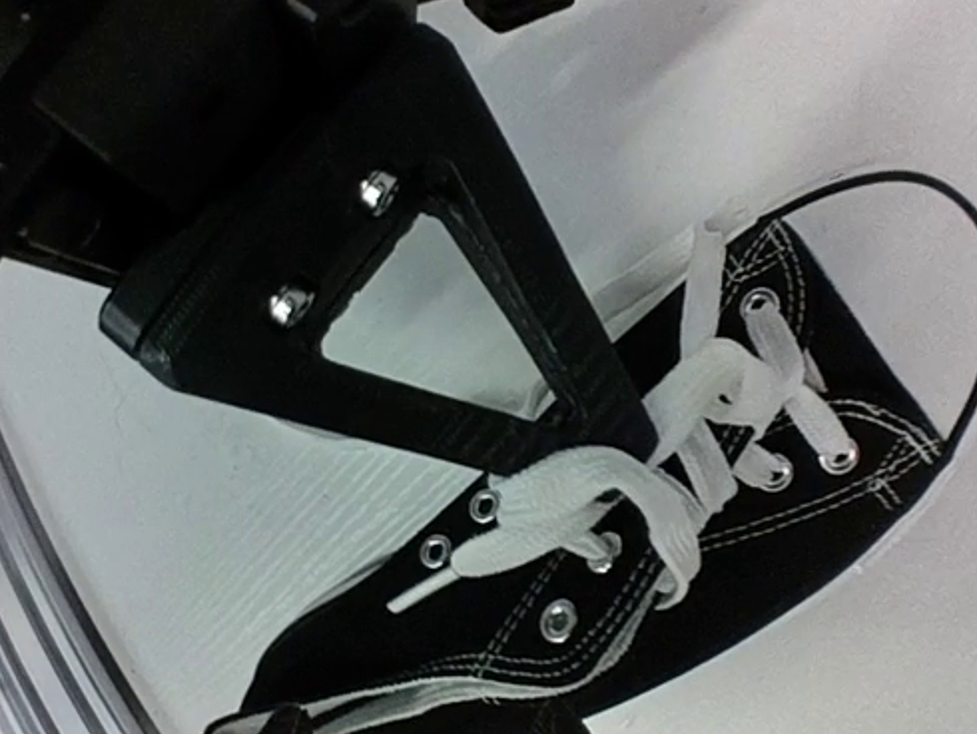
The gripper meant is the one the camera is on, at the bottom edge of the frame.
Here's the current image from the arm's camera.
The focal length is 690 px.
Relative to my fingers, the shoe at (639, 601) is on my right.
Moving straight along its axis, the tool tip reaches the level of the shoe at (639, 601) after 3.5 cm.
